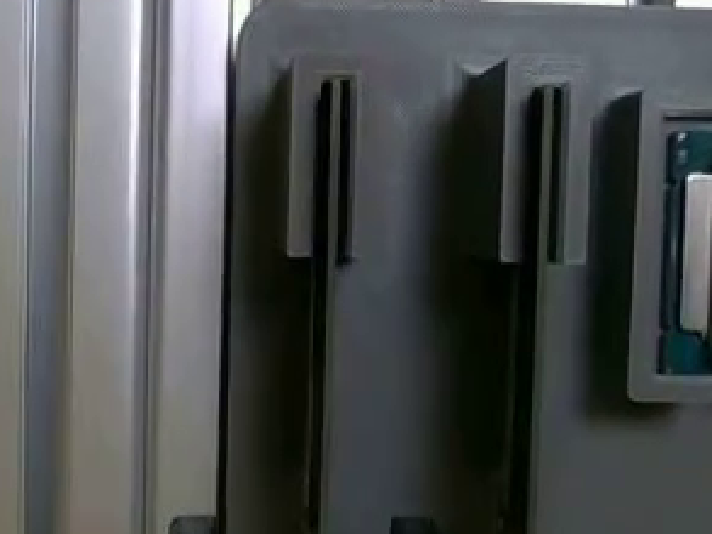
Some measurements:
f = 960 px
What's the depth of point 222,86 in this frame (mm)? About 193 mm
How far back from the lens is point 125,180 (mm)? About 191 mm
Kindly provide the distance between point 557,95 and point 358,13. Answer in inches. About 1.7 in
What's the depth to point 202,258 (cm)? About 19.3 cm
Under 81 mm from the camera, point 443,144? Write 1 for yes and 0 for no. 0
